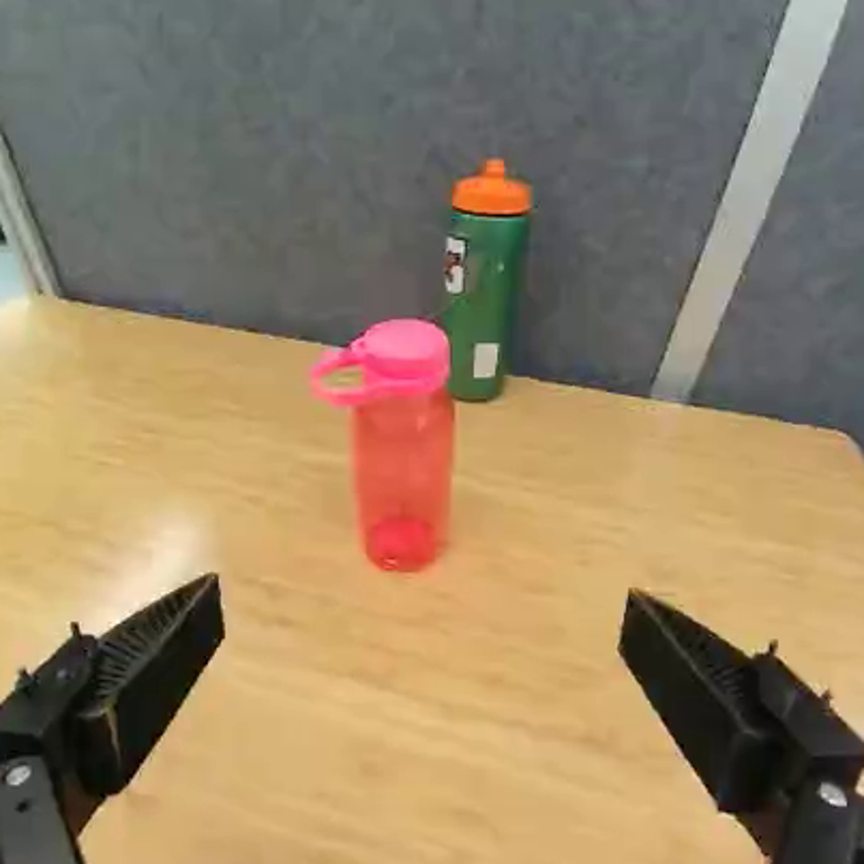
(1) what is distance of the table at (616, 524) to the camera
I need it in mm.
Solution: around 425 millimeters
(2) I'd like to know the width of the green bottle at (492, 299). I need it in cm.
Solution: around 7.1 centimeters
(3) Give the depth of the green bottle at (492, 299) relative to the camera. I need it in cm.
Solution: around 48.2 centimeters
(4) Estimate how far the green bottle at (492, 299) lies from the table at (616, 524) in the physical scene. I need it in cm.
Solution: around 23.6 centimeters
